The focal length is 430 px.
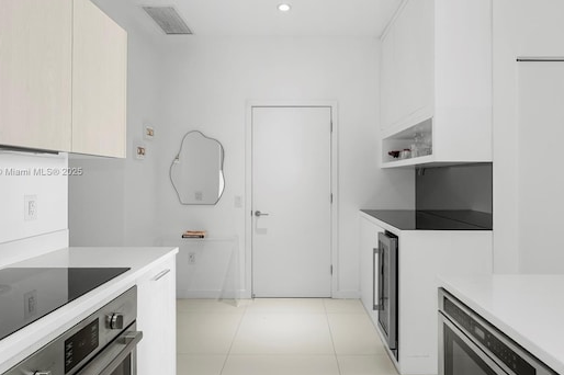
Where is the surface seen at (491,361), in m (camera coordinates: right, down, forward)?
(0.52, 0.43, 1.07)

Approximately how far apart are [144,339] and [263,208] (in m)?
2.60

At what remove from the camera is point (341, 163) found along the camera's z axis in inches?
167

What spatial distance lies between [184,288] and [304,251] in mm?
1247

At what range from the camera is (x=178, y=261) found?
14.3 feet

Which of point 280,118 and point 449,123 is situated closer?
point 449,123

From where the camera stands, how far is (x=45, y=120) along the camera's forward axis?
1531mm

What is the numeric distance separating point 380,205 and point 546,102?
6.28ft

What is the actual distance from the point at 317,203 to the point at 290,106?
1.00 m

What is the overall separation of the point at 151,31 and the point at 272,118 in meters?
1.39

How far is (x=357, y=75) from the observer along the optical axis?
421cm

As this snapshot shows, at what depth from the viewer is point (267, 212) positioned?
4.29 metres

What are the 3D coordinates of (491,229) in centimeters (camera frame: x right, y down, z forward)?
(127, 26, 259)

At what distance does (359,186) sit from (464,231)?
1715 millimetres

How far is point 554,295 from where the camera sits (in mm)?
1239

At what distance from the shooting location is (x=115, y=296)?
4.87 feet

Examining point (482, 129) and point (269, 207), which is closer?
point (482, 129)

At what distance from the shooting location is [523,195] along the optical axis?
8.62 feet

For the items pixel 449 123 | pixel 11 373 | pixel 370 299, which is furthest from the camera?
pixel 370 299

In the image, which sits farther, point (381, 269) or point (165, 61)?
point (165, 61)

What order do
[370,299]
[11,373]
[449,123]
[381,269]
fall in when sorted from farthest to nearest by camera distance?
[370,299] > [381,269] > [449,123] > [11,373]

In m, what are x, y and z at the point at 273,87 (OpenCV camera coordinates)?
(-0.08, -1.00, 4.24)

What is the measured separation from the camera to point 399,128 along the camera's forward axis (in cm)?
337
